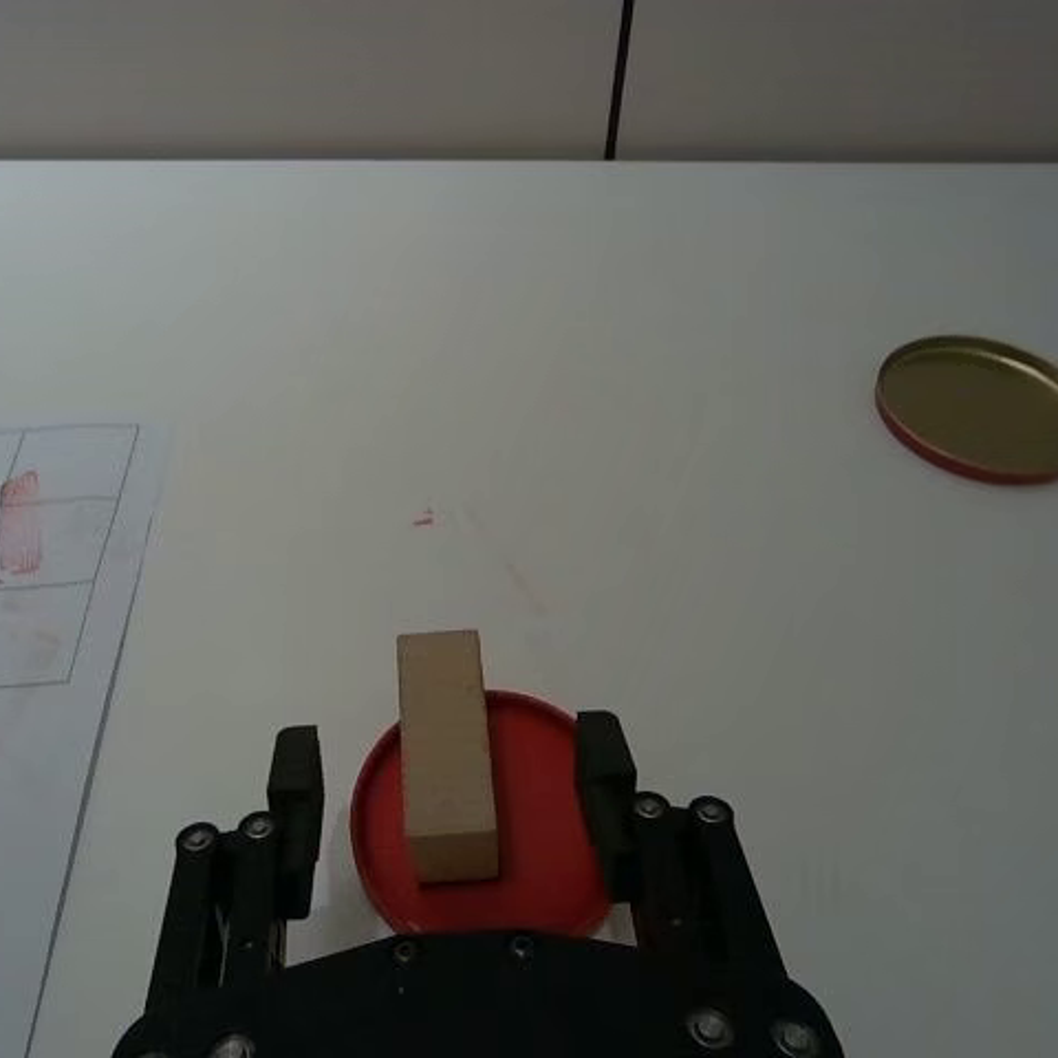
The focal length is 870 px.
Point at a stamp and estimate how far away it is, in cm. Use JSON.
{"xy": [448, 752], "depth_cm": 17.6}
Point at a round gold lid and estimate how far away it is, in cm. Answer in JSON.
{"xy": [990, 406], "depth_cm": 28.8}
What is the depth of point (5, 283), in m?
0.349
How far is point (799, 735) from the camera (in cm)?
22.5
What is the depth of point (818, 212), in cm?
35.8
